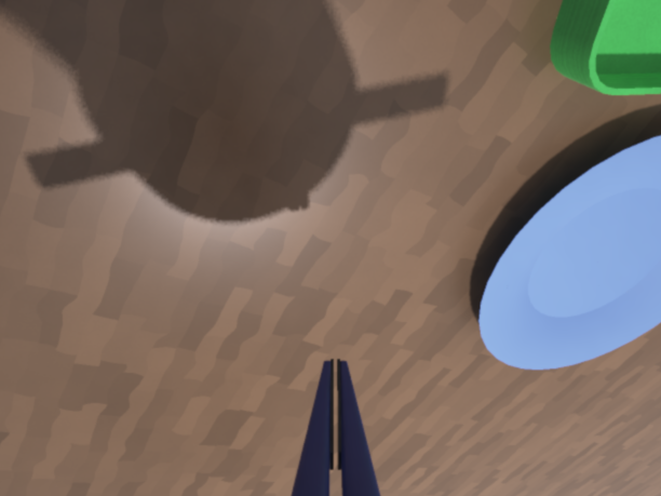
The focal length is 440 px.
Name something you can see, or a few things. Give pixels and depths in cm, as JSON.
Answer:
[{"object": "plate", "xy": [590, 264], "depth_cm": 23.0}]

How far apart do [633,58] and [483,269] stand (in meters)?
0.105

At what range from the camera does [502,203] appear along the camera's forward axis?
0.195 m

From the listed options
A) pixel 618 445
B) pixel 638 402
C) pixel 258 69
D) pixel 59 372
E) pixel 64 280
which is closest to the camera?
pixel 258 69

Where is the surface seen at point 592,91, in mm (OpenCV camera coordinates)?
(103, -61, 172)

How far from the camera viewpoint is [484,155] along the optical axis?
177 mm

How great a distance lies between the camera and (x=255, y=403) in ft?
0.781

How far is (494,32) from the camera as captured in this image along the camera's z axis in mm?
149

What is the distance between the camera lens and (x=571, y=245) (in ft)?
0.714

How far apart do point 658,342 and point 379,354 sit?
21.6 cm

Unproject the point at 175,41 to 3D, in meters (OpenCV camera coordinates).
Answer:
(-0.045, -0.060, 0.127)

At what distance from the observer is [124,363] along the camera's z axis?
0.198m

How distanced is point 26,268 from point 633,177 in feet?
0.810

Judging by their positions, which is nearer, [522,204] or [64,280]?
[64,280]

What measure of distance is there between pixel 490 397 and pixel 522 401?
0.033 m

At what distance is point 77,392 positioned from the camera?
0.660ft

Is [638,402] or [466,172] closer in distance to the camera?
[466,172]

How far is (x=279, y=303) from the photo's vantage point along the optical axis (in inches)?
7.81
